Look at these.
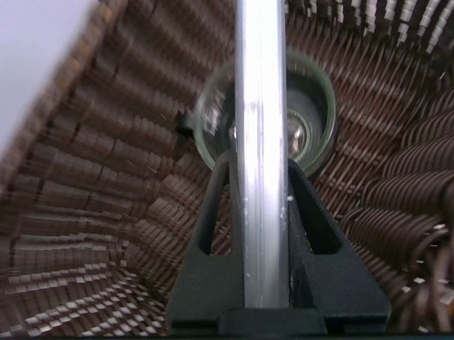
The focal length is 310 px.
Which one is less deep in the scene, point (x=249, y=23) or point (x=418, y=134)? point (x=249, y=23)
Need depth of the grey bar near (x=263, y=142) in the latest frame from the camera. roughly 9.5 cm
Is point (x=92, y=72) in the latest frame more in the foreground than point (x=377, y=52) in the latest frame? yep
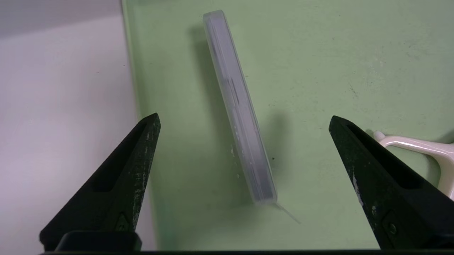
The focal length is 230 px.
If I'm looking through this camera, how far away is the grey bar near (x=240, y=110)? roughly 13.6 cm
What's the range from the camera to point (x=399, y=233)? roughly 7.3 cm
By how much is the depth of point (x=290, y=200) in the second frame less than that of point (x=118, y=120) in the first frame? 2.9 cm
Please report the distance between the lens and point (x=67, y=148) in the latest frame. roughly 17.1 cm
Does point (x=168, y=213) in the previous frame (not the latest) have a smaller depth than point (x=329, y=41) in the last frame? nope
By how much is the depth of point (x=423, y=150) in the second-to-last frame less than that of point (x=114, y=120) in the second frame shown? 3.2 cm
